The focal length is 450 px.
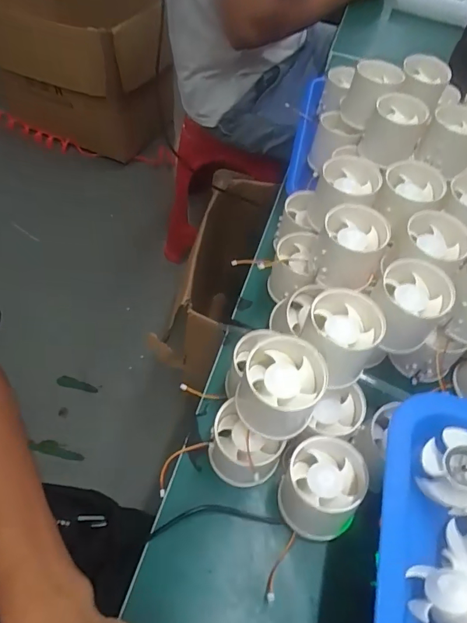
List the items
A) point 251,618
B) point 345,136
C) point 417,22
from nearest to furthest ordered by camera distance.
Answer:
point 251,618, point 345,136, point 417,22

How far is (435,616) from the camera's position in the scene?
22.4 centimetres

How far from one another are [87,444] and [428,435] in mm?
972

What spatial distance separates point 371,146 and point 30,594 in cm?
47.4

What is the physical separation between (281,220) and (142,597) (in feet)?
1.109

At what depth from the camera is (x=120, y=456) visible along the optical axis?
109.4 centimetres

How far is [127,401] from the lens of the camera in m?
1.109

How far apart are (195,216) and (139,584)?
1.323 m

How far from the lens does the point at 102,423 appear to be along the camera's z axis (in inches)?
43.16

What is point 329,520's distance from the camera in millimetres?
313

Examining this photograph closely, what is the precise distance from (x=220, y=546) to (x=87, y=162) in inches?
60.29

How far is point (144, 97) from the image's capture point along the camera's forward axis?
1338mm

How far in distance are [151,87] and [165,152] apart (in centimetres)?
25.8

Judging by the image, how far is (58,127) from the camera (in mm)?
1499

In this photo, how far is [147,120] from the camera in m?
1.397

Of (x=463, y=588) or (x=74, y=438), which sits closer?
(x=463, y=588)

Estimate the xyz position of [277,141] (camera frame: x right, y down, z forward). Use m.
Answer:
(0.091, -0.356, 0.947)

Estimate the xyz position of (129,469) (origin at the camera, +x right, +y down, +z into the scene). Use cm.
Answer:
(-25.9, 39.1, 109.2)

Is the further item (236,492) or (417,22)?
(417,22)

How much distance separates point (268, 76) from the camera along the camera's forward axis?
0.881 m

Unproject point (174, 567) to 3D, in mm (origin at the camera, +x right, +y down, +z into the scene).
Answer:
(-41, 176, 302)

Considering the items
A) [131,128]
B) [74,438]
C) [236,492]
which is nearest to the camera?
[236,492]

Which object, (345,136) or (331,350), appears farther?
(345,136)
